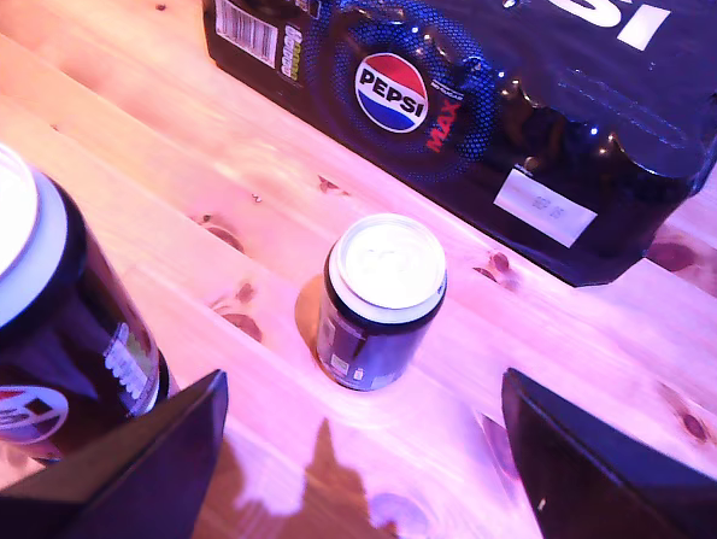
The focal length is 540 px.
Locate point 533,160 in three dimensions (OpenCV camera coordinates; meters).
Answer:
(0.113, -0.070, 0.356)

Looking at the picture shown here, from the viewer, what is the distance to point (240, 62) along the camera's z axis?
456mm

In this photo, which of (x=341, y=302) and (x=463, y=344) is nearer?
(x=341, y=302)

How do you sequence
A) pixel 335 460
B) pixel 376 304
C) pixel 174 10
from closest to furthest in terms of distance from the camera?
1. pixel 376 304
2. pixel 335 460
3. pixel 174 10

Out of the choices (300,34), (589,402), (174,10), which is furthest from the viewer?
(174,10)

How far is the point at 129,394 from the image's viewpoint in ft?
0.652

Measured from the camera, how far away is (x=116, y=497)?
8.2cm

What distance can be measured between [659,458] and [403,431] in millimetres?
263

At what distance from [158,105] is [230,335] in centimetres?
21.7

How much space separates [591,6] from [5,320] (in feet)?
1.345

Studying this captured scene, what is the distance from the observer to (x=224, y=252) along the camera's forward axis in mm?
391

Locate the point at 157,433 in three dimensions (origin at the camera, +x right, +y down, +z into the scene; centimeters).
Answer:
(-3.6, 2.9, 9.7)

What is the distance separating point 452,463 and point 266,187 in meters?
0.241

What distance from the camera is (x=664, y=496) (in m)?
0.078

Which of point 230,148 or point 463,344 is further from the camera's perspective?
point 230,148

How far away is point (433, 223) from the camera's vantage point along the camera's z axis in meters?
0.426

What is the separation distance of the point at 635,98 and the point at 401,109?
15.0 centimetres

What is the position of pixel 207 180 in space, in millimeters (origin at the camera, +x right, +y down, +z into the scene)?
(-116, -69, 421)

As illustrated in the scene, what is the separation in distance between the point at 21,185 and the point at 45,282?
0.025 metres

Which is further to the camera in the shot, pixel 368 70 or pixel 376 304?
pixel 368 70

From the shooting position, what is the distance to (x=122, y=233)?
0.389 metres

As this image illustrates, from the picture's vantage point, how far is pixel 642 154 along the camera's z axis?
0.322 metres

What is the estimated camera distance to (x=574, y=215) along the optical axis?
1.191 feet
